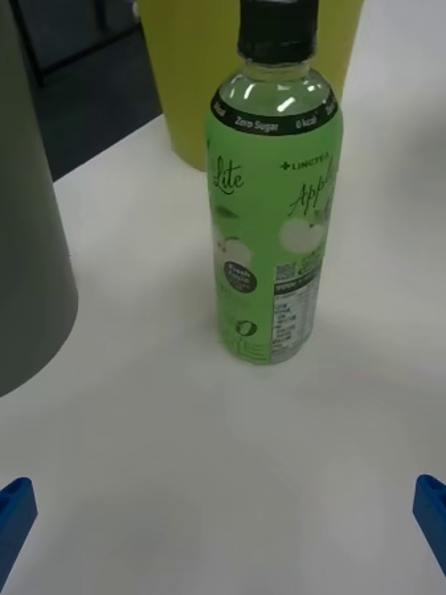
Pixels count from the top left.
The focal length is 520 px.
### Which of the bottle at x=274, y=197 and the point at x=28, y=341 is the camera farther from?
I think the point at x=28, y=341.

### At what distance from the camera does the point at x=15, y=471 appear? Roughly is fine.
Maybe 294 mm.

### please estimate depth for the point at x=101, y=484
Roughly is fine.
Somewhere near 286 mm.

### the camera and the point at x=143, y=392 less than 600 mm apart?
yes

